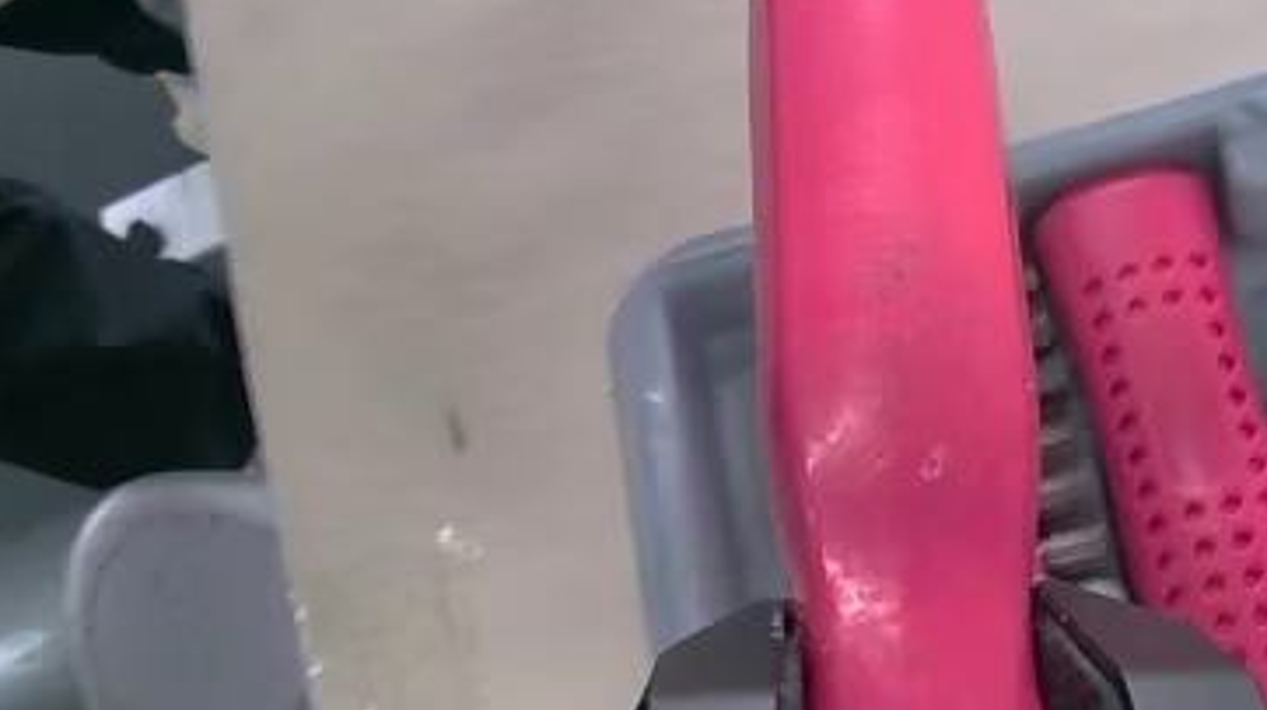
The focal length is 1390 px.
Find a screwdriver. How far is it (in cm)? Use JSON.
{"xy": [890, 288], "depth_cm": 10.0}
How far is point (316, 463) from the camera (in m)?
0.222
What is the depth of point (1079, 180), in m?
0.185
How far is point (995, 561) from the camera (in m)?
0.093
